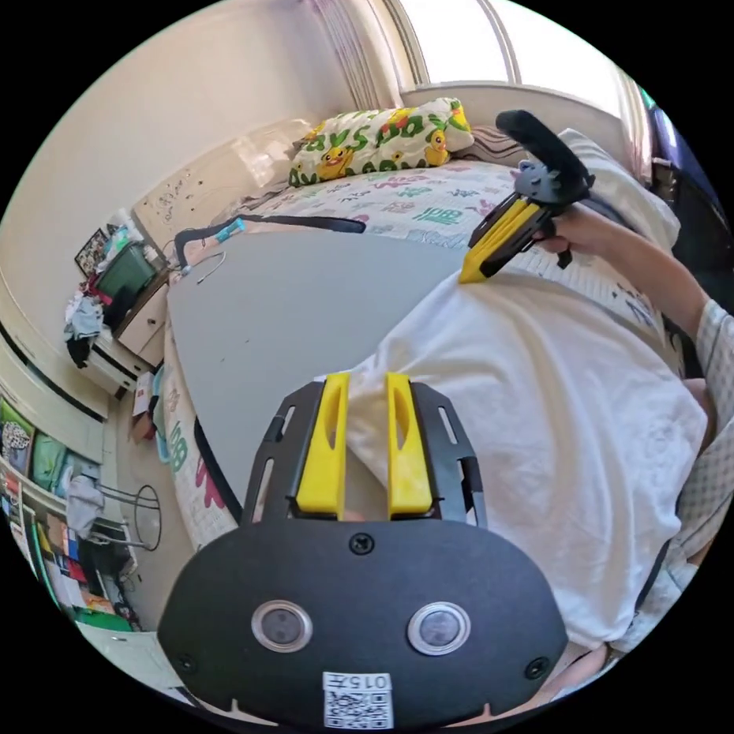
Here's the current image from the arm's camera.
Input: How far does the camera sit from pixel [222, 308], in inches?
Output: Estimated at 19.7 in.
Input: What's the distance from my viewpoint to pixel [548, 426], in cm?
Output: 17.5 cm.
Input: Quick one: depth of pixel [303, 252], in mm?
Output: Estimated at 531 mm.
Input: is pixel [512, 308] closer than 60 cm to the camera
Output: yep
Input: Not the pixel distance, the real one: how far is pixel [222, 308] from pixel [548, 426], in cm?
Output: Just about 68.7 cm.
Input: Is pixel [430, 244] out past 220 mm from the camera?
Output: yep
